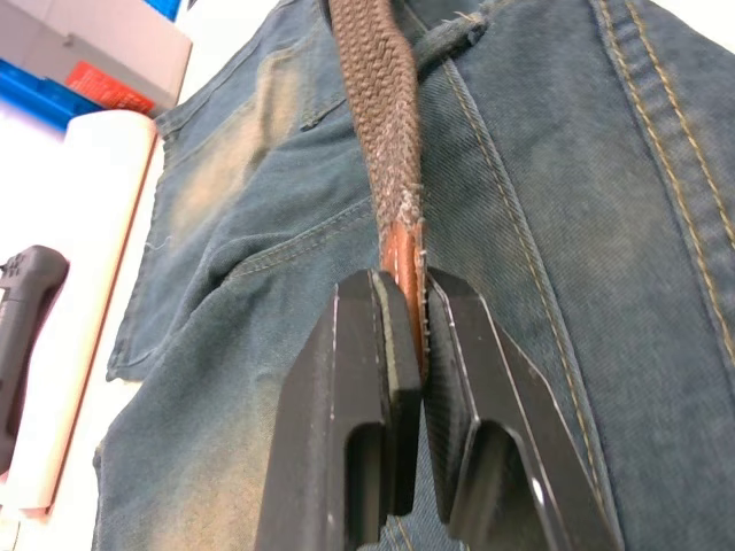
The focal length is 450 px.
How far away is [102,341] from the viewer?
1.337 feet

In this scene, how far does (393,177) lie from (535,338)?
68 millimetres

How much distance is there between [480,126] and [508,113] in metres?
0.011

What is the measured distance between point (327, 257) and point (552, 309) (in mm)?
114

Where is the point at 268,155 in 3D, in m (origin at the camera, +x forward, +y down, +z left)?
(0.284, -0.074, 0.059)

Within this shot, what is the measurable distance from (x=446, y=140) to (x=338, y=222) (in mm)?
75

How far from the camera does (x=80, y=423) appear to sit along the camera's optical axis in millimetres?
377

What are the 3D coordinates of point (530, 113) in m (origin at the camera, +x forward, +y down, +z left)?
(0.152, -0.055, -0.058)

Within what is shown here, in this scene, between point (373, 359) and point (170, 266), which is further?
point (170, 266)

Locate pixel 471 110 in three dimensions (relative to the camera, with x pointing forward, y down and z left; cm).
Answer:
(16.1, -5.8, -4.0)

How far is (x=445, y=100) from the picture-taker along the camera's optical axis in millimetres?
166

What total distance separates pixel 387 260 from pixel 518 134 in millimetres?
90

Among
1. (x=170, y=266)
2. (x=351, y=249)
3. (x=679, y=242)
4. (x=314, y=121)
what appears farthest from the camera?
(x=170, y=266)

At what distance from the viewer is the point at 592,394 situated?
0.391 ft

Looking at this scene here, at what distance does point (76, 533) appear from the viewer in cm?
32.6

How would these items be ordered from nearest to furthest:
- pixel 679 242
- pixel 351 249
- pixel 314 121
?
pixel 679 242 → pixel 351 249 → pixel 314 121

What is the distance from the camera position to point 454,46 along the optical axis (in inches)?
6.76

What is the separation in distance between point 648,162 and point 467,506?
107mm

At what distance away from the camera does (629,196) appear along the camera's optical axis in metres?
0.122

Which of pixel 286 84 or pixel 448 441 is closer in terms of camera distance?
pixel 448 441

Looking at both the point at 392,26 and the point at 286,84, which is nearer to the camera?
the point at 392,26

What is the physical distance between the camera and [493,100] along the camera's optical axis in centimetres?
16.0

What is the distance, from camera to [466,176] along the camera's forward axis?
154 millimetres
